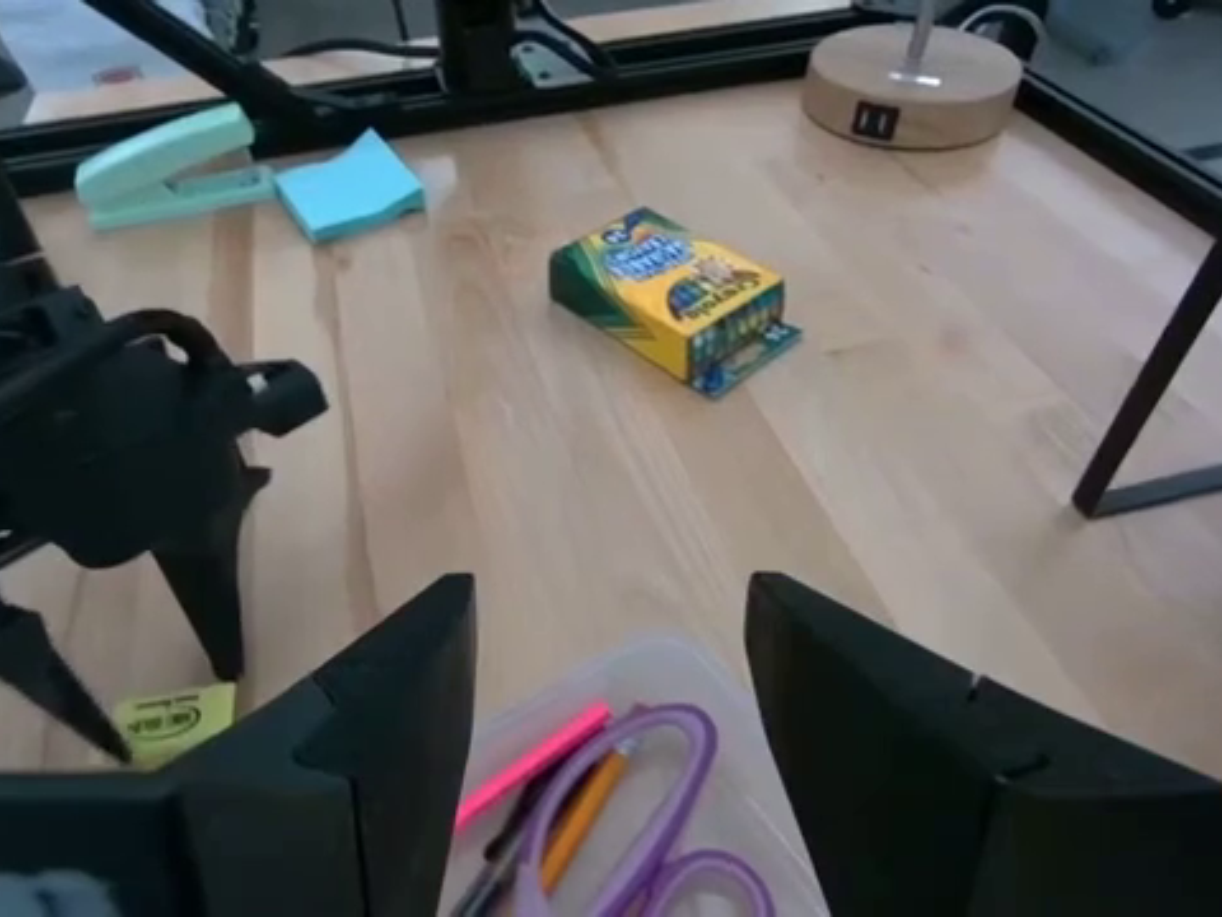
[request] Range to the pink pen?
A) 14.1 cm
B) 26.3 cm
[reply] B
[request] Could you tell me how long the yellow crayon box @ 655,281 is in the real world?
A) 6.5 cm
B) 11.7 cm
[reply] B
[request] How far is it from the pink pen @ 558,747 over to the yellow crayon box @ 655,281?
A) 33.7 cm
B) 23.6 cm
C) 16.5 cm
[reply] B
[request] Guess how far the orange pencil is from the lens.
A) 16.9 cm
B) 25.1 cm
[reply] B
